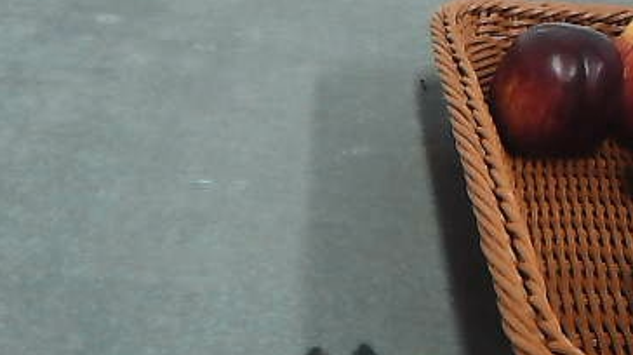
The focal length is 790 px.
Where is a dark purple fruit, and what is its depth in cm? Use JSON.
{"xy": [559, 79], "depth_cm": 36.5}
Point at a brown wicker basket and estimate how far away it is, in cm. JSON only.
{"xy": [574, 232], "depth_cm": 34.5}
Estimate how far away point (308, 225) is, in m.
0.350
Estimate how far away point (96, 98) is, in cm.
43.5
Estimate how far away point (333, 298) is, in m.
0.311
